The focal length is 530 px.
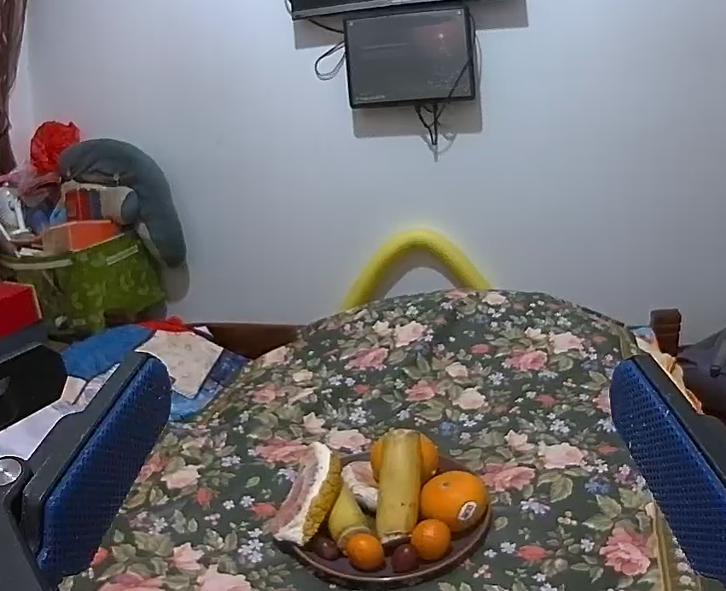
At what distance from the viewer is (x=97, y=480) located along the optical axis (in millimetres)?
89

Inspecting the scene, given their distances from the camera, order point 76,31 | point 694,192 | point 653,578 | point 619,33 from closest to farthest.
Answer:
point 653,578, point 619,33, point 694,192, point 76,31

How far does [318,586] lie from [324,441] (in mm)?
242

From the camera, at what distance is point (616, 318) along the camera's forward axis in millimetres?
1663

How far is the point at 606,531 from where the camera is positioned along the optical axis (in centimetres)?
42.6

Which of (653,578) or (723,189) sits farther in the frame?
(723,189)

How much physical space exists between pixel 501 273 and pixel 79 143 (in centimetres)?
161.6

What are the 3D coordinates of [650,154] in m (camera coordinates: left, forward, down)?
(-0.913, 1.452, -0.422)

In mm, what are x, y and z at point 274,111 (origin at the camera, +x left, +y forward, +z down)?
(306, 1693, -614)

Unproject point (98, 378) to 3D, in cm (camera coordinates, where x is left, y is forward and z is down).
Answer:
(59.4, 108.1, 20.5)

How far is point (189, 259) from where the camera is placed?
1954mm

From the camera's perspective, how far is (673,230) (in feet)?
4.977

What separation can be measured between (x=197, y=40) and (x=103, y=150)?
53.0 centimetres

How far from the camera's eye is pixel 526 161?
5.114 ft

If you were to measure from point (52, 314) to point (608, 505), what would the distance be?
1793 mm

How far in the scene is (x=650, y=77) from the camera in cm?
136.7

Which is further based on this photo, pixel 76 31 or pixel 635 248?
pixel 76 31

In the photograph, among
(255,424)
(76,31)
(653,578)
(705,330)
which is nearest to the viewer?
(653,578)

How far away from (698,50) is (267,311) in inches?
69.24

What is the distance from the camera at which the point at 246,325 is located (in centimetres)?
126.8

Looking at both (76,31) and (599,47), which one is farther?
(76,31)

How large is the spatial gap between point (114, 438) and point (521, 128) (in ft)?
5.328

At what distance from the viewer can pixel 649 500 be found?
0.445 m
